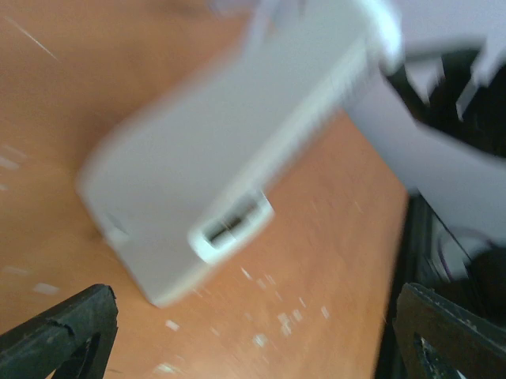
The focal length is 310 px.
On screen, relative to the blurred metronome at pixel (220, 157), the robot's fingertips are lower.
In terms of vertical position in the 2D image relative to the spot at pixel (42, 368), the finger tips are further up.
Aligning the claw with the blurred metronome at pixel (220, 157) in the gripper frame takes 16 millimetres to the left and 23 millimetres up.
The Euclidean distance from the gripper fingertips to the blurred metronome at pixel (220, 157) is 76 millimetres.
